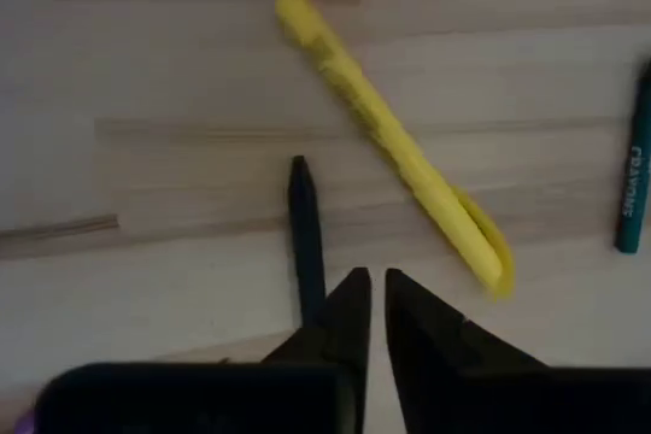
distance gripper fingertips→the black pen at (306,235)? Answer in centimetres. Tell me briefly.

I'd put it at 3.8 cm.

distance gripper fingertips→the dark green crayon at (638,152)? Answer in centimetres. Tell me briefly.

I'd put it at 13.8 cm.

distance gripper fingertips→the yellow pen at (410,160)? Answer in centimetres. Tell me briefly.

I'd put it at 4.8 cm.

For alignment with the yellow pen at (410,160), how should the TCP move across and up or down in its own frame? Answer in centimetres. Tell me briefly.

Shift 1.2 cm to the right and 2.9 cm up.

